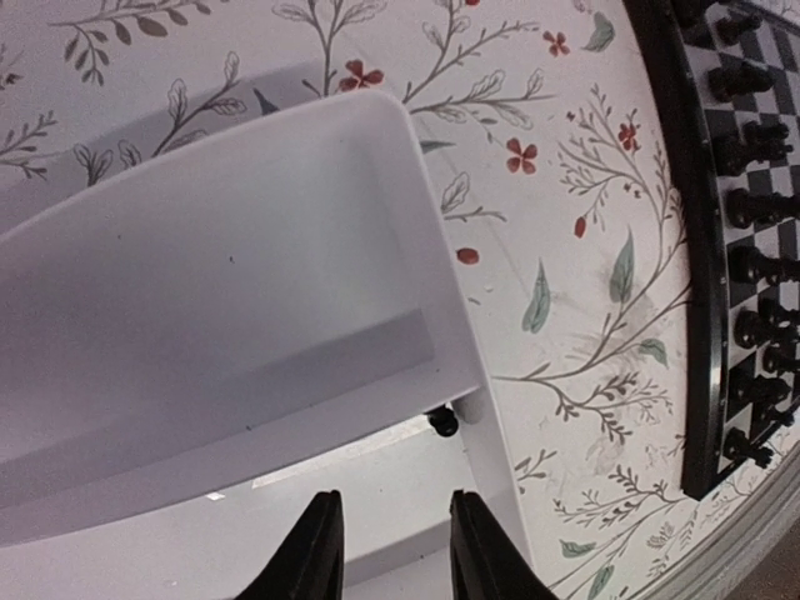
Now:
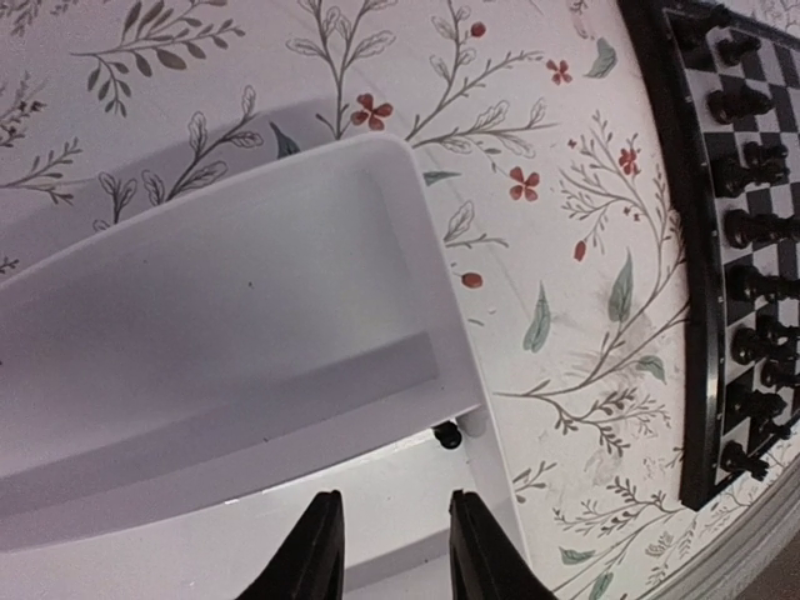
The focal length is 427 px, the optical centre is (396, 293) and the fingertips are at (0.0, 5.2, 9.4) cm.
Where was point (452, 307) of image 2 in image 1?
[447, 280]
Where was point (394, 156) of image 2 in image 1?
[384, 121]
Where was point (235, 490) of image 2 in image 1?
[216, 482]
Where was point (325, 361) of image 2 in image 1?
[314, 341]
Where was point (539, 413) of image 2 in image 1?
[539, 398]
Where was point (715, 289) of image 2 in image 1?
[718, 270]
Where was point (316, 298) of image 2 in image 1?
[303, 273]
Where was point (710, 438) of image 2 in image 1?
[713, 424]
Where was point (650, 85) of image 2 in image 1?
[649, 61]
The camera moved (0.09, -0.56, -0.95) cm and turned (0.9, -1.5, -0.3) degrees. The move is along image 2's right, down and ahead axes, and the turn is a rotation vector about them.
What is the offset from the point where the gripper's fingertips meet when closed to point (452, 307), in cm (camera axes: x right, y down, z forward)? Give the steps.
Same point in image 1: (447, 280)
Lens distortion: small
Without the rotation = (447, 280) rotated by (-0.9, 1.5, 0.3) degrees = (458, 287)
Shift in y = 287 - 307 = -20 px
Pixels from centre = 287 - 293 = -6 px
Depth = (focal length · move down - pixels from centre · move ahead) / shift = (427 · (-0.56) - (-6) · (-0.95)) / (-20) = (-239.12 - 5.7) / (-20) = -244.82 / (-20) = 12.2 cm
Right of the camera = (x - centre x) · depth / focal length = (452 - 396) · 12.2 / 427 = 1.6 cm
Down from the camera = (y - centre y) · depth / focal length = (307 - 293) · 12.2 / 427 = 0.4 cm
From the fingertips = (right, down, depth) - fingertips = (1.6, 0.4, 12.2) - (0.0, 5.2, 9.4) = (1.6, -4.8, 2.8) cm
Between the fingers? no
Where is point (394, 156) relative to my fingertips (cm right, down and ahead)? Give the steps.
Same point in image 1: (384, 121)
Lens distortion: too large to triangulate
Depth ≈ 12.6 cm
Right of the camera ≈ -0.1 cm
Down from the camera ≈ -4.2 cm
From the fingertips = (right, down, depth) - fingertips = (-0.1, -4.2, 12.6) - (0.0, 5.2, 9.4) = (-0.1, -9.4, 3.2) cm
Between the fingers? no
